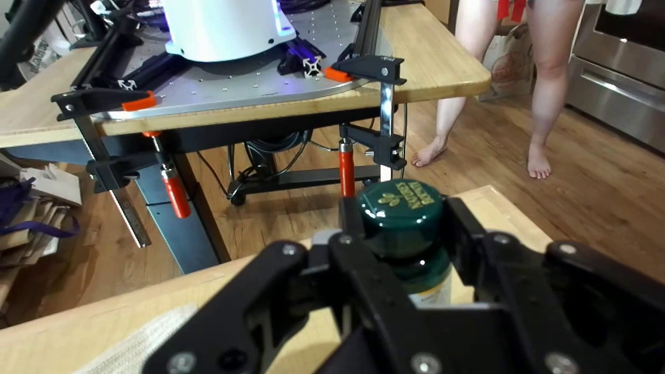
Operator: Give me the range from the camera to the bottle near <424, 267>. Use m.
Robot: 0.159 meters
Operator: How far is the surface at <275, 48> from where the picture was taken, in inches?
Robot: 22.2 inches
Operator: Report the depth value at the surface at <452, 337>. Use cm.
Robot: 8.6 centimeters
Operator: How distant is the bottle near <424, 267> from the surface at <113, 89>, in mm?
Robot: 459 millimeters
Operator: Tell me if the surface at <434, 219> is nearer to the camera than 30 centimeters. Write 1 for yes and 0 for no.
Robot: 1
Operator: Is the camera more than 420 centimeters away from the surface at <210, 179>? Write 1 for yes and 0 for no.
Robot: 0
